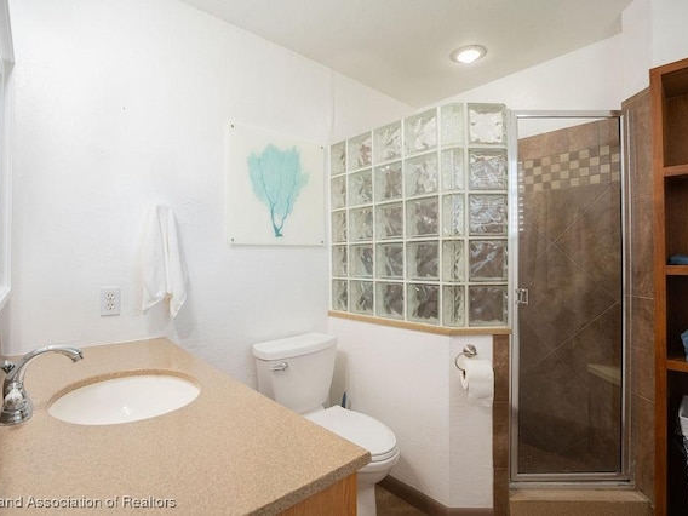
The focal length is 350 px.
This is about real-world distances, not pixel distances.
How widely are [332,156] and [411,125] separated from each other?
0.57 m

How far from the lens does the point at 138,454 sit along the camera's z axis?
2.03 ft

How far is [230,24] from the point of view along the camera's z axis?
1.73 m

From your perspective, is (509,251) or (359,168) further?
(359,168)

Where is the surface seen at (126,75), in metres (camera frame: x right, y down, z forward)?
(-0.90, -0.75, 1.43)

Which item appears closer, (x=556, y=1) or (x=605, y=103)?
(x=556, y=1)

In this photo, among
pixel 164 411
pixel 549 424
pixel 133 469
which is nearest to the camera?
pixel 133 469

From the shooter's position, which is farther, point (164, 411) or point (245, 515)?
point (164, 411)

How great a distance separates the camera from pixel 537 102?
2148 millimetres

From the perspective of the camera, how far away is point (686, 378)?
1.40 meters

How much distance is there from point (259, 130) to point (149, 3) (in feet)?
2.19

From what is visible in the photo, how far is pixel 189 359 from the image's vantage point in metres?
1.21

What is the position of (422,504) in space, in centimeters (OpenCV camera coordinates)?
(37, 116, 164)

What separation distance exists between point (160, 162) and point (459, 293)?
1.44 meters

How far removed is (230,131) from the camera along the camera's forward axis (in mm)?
1713

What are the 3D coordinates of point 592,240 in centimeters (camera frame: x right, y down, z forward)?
(123, -9, 172)

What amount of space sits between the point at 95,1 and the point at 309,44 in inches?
38.2

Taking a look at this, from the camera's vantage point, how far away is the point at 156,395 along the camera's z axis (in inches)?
43.3

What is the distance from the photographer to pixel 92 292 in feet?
4.42

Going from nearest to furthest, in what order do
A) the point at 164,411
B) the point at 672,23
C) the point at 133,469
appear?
the point at 133,469 → the point at 164,411 → the point at 672,23

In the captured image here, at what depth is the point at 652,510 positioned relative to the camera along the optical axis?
4.73 ft

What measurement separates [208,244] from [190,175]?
12.8 inches

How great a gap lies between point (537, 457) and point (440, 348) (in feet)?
2.50
